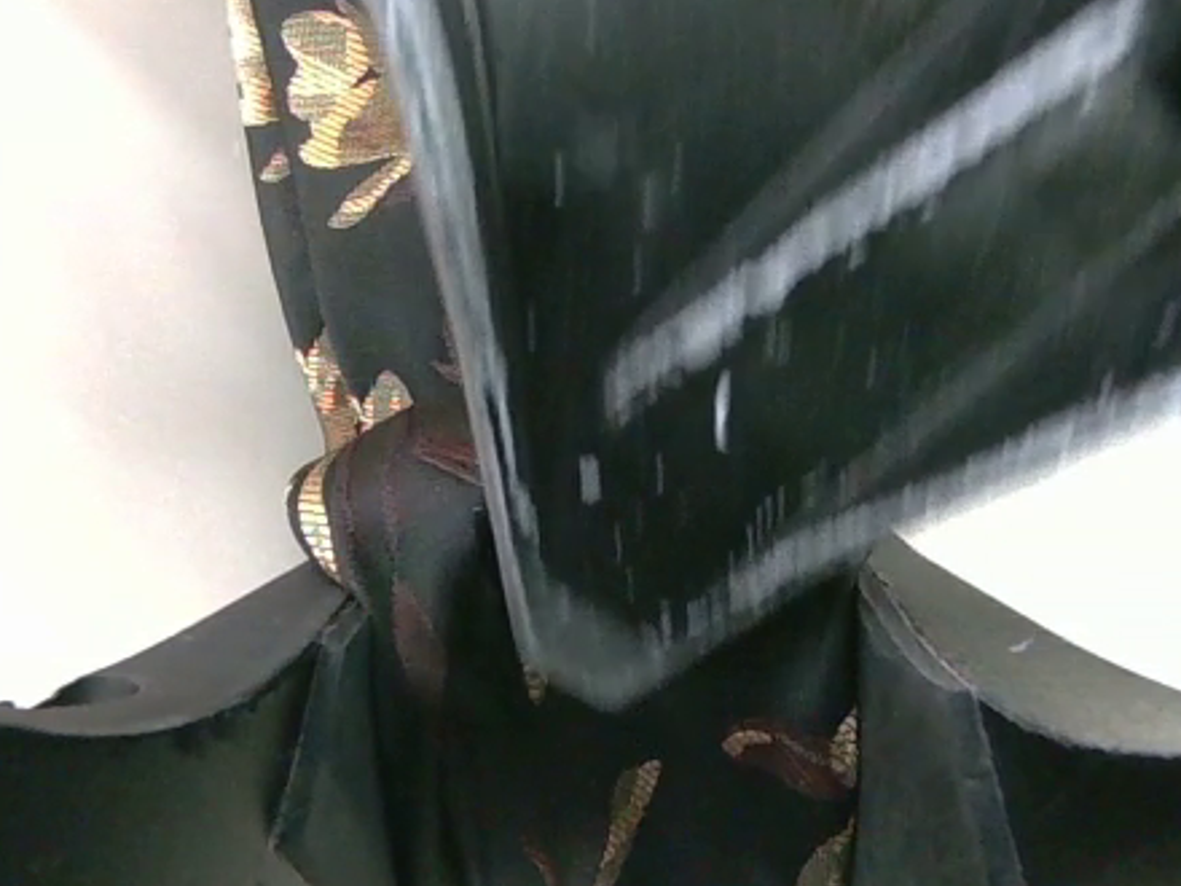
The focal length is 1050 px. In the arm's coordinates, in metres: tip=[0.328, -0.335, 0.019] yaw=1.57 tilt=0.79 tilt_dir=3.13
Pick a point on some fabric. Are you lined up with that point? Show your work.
Fabric: at (677, 828)
Where the gripper would land if lowered vertically: (624, 493)
Error right in the image ≈ 0.006 m
Error up in the image ≈ -0.024 m
Image right, in the arm's axes = (cos(yaw), sin(yaw)) = (cos(1.57), sin(1.57)) = (0.001, 1.000)
Image up, in the arm's axes = (-sin(yaw), cos(yaw)) = (-1.000, 0.001)
Move = error right × image right + error up × image up = 0.006 × (0.001, 1.000) + (-0.024) × (-1.000, 0.001) = (0.024, 0.006) m
Target = tip + move = (0.328, -0.335) + (0.024, 0.006) = (0.352, -0.329) m
Length of the move = √(0.024² + 0.006²) = 0.025 m
Lined up (within 0.02 m)? 0.025 ≥ 0.02, so no
